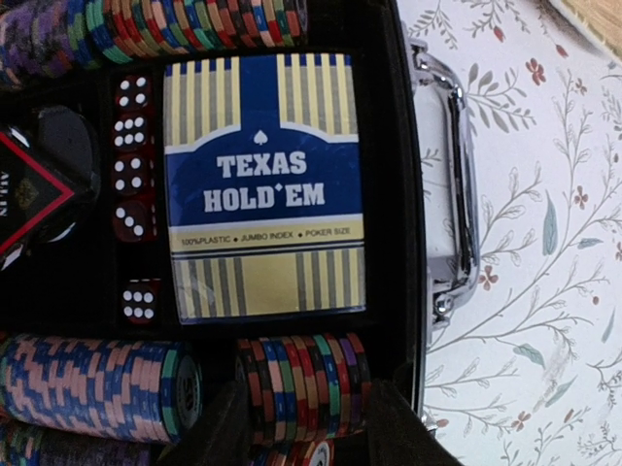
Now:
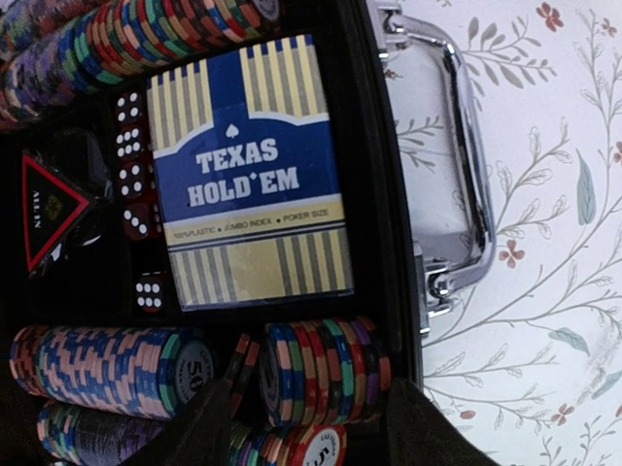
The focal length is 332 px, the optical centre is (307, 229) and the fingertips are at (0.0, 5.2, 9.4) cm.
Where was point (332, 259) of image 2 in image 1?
[349, 277]
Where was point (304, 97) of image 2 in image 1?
[338, 116]
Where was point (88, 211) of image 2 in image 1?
[70, 203]
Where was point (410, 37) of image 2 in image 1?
[432, 74]
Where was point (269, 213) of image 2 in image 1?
[291, 226]
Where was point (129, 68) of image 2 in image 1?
[145, 49]
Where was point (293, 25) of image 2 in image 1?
[322, 42]
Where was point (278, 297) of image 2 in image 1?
[290, 312]
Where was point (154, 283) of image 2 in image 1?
[146, 292]
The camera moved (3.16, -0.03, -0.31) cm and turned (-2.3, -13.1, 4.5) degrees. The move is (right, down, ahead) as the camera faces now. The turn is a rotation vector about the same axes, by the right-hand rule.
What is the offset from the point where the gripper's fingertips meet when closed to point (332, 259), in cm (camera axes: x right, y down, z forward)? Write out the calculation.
Same point in image 1: (349, 277)
Lens distortion: small
Without the rotation = (349, 277) rotated by (2.3, 13.1, -4.5) degrees = (433, 259)
Shift in x = 433 - 332 = 101 px
Pixels from centre = 433 - 307 = 126 px
Depth = (focal length * move right - pixels from centre * move ahead) / shift = (332 * 3.16 - 126 * (-0.31)) / 101 = (1049.12 - (-39.06)) / 101 = 1088.18 / 101 = 10.8 cm
Right of the camera = (x - centre x) * depth / focal length = (332 - 307) * 10.8 / 332 = 0.8 cm
Down from the camera = (y - centre y) * depth / focal length = (259 - 229) * 10.8 / 332 = 1.0 cm
From the fingertips = (right, down, depth) - fingertips = (0.8, 1.0, 10.8) - (0.0, 5.2, 9.4) = (0.8, -4.2, 1.4) cm
Would closing now pinch that exact spot? no
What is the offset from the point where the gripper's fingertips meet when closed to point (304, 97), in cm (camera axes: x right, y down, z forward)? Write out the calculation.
Same point in image 1: (338, 116)
Lens distortion: small
Without the rotation = (338, 116) rotated by (2.3, 13.1, -4.5) degrees = (408, 90)
Shift in x = 408 - 304 = 104 px
Pixels from centre = 408 - 307 = 101 px
Depth = (focal length * move right - pixels from centre * move ahead) / shift = (332 * 3.16 - 101 * (-0.31)) / 104 = (1049.12 - (-31.31)) / 104 = 1080.43 / 104 = 10.4 cm
Right of the camera: about -0.1 cm
Down from the camera: about -4.4 cm
From the fingertips = (right, down, depth) - fingertips = (-0.1, -4.4, 10.4) - (0.0, 5.2, 9.4) = (-0.1, -9.6, 1.0) cm
Would closing now pinch that exact spot? no
